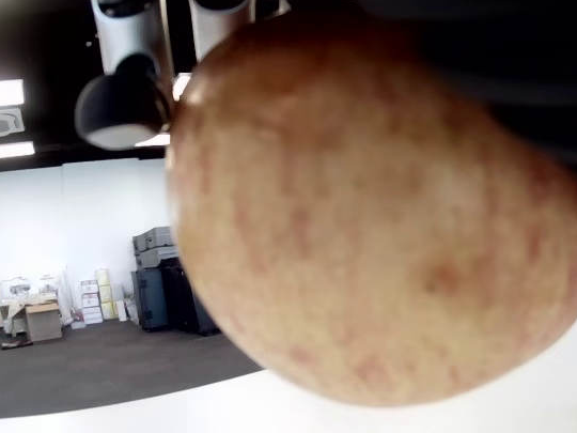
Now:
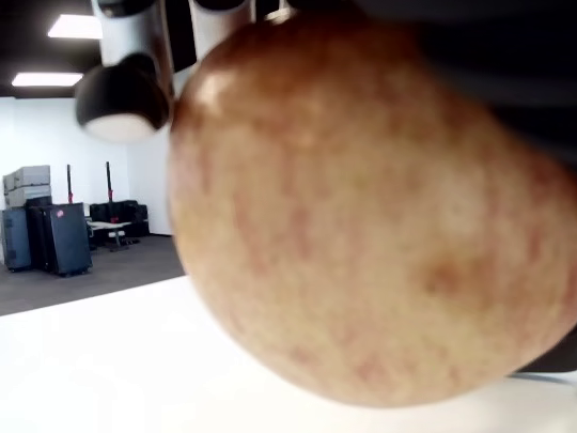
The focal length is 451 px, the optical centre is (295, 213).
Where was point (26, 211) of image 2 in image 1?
[161, 271]
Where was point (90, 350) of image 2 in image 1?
[307, 419]
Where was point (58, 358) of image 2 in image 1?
[275, 431]
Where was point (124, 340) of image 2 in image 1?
[341, 407]
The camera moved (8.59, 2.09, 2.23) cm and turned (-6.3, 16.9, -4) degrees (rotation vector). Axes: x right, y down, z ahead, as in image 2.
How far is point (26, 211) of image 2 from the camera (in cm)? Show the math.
Match in image 1: (161, 271)
Lens distortion: too large to triangulate
Depth ≈ 439.5 cm
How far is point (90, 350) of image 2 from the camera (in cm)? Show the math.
Match in image 1: (307, 419)
Lens distortion: too large to triangulate
Depth ≈ 41.6 cm
